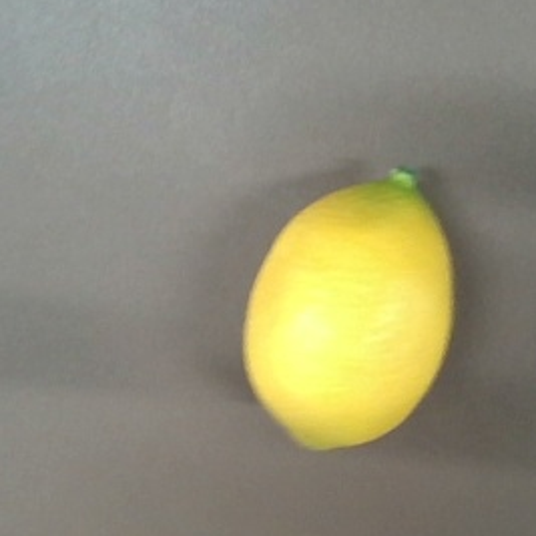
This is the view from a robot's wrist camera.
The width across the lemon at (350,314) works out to 7 centimetres.
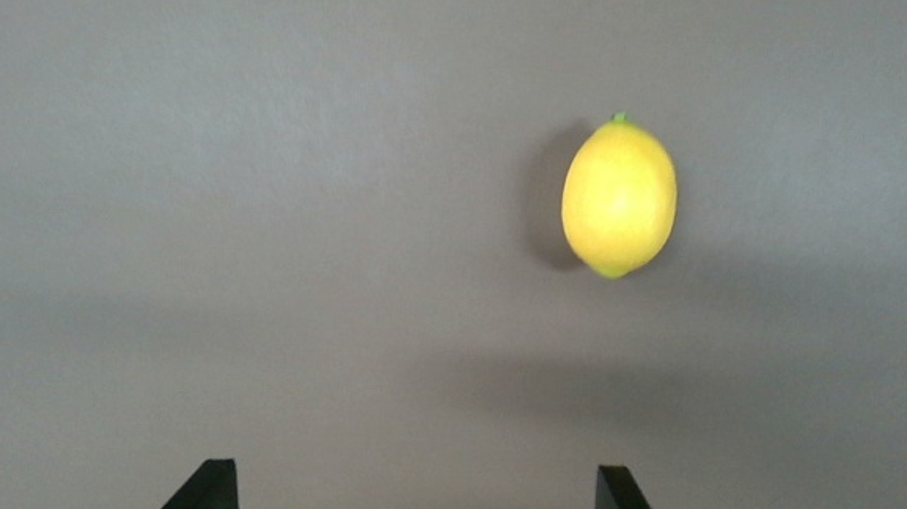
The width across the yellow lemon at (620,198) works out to 7 centimetres.
